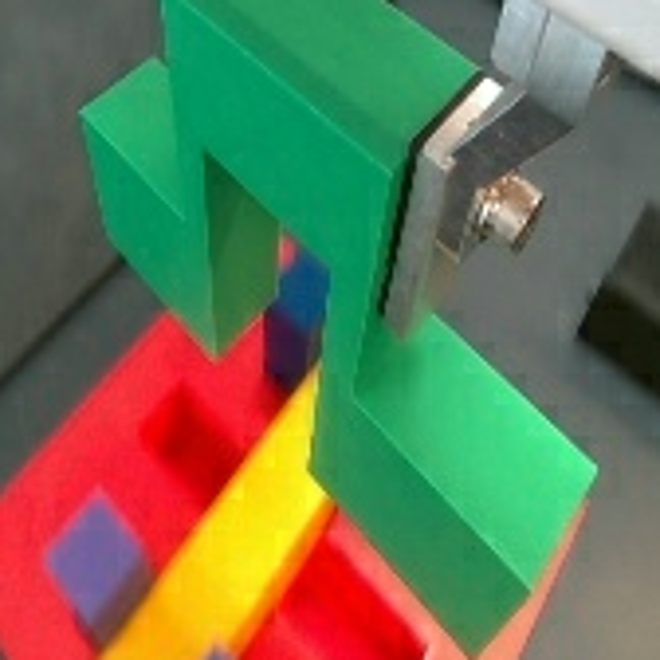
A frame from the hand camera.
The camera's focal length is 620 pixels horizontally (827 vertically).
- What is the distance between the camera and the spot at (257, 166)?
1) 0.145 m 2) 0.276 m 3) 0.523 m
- 1
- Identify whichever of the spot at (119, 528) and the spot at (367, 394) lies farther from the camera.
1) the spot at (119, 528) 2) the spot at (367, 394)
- 1
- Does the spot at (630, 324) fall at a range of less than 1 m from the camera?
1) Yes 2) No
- 1
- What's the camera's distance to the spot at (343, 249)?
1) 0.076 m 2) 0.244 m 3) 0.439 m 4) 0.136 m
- 4
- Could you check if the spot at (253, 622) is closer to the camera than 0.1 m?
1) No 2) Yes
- 1
